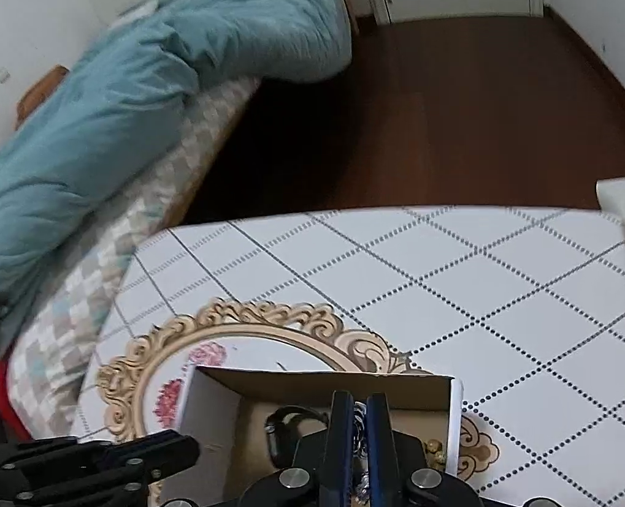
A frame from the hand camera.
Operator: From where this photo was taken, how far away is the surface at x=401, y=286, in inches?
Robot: 12.1
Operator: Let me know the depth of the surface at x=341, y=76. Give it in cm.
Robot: 152.6
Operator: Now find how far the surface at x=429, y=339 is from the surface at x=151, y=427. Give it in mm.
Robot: 268
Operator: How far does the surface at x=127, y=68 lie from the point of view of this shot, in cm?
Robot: 51.4
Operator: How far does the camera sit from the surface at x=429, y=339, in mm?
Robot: 272
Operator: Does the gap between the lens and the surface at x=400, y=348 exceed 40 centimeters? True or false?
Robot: false
